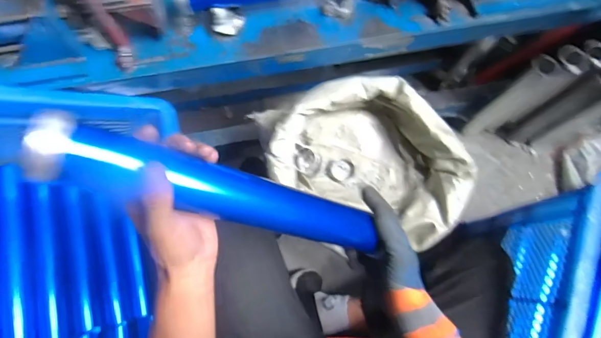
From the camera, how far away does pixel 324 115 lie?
2.422 feet

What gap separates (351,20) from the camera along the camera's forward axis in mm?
619

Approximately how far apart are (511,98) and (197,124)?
0.930 m

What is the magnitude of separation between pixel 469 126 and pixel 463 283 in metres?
0.608

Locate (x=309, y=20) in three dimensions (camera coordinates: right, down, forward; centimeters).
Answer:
(1.7, -27.0, 61.0)

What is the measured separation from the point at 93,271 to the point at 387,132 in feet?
2.285

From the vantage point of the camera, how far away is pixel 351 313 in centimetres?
71.8

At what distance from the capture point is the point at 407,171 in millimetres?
727

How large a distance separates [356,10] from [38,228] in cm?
75.7

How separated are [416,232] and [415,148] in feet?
0.606

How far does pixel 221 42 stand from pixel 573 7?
0.638m

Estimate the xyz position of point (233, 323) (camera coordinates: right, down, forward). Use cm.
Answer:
(-9.8, 22.5, 49.1)

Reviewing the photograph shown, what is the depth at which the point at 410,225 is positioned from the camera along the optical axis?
0.651 metres

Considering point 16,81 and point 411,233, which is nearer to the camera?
point 16,81

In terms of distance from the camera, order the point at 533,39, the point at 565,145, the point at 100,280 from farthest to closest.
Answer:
the point at 565,145 > the point at 533,39 > the point at 100,280

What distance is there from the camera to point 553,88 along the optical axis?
0.798m

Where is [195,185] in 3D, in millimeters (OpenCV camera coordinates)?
(-104, 16, 334)

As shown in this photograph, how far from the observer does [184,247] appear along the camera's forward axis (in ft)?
0.936

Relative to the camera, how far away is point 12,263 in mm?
646

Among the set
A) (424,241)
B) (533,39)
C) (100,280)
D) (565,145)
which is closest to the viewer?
(424,241)

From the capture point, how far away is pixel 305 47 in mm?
622

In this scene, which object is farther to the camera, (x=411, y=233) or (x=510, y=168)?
(x=510, y=168)

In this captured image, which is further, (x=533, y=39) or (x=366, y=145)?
(x=533, y=39)
